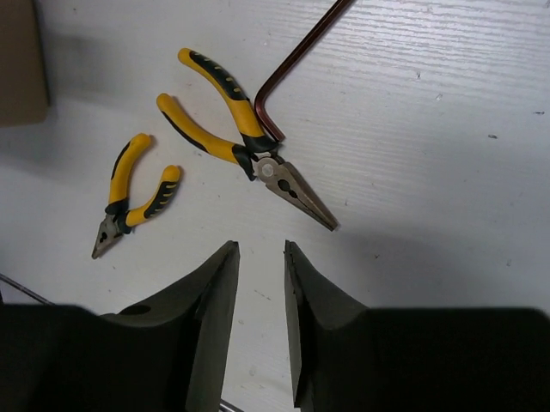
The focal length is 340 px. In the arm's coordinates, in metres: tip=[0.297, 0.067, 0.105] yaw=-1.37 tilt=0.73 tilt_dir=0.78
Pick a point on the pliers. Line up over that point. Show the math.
Pliers: at (259, 159)
Where the gripper would land: (326, 199)
Gap right in the image ≈ -0.046 m
Gap up in the image ≈ 0.026 m
Image right, in the arm's axes = (cos(yaw), sin(yaw)) = (cos(-1.37), sin(-1.37)) = (0.199, -0.980)
Image up, in the arm's axes = (-sin(yaw), cos(yaw)) = (0.980, 0.199)
Move = gap right · image right + gap up · image up = -0.046 · (0.199, -0.980) + 0.026 · (0.980, 0.199) = (0.016, 0.050) m
Target = tip + move = (0.297, 0.067) + (0.016, 0.050) = (0.313, 0.117) m
Length of the move = √(0.016² + 0.050²) = 0.052 m
Lined up before the move (within 0.02 m)? 0.052 ≥ 0.02, so no
